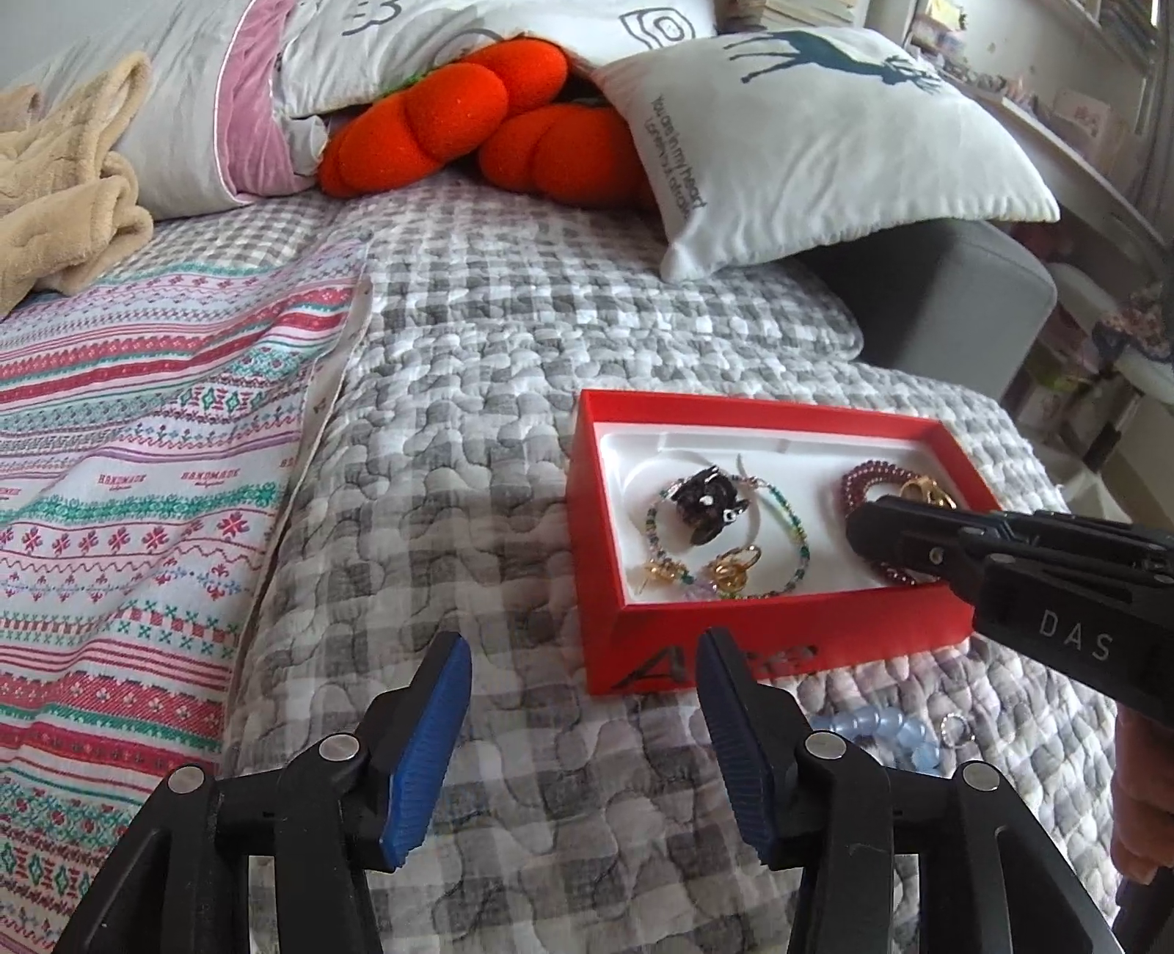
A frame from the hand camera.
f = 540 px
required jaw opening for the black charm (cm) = 2.2
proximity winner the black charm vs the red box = red box
